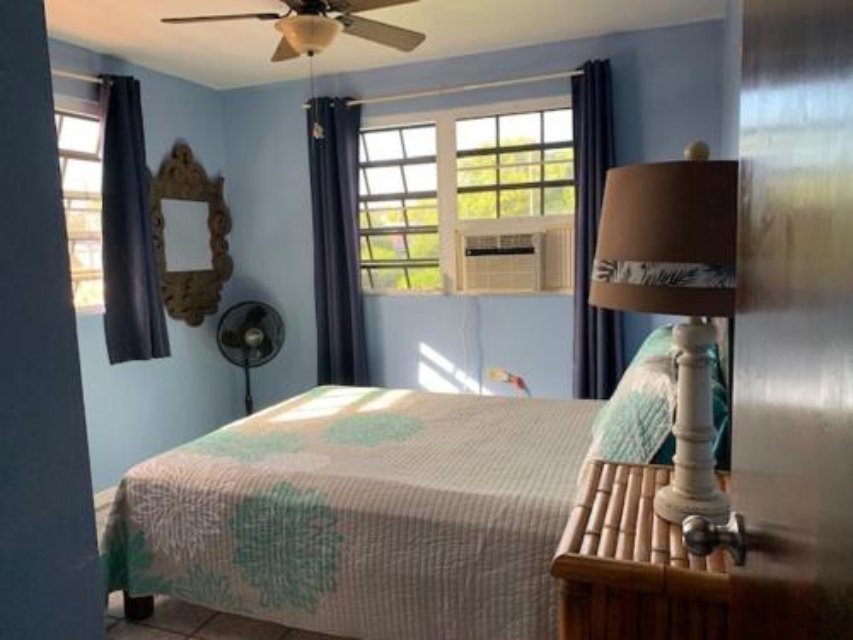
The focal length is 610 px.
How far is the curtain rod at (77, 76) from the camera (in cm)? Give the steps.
Endpoints: (51, 72), (102, 80)
Actual size ~ 27.4 cm
Size in the image = sqrt((102 - 51)**2 + (80 - 72)**2) = 52 px
Distance = focal length * actual size / size in the image = 610 * 27.4 / 52 = 321.4 cm
